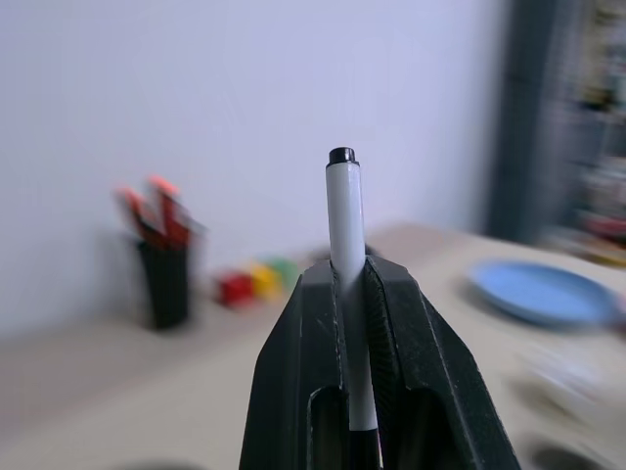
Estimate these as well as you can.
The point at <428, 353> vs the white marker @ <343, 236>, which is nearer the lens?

the point at <428, 353>

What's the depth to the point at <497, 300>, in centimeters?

53.8 centimeters

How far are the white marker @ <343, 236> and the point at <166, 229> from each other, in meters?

0.405 meters

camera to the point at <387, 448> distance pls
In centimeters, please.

6.5 centimeters

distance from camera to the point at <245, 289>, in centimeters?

54.8 centimeters

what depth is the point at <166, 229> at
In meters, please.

0.455 meters

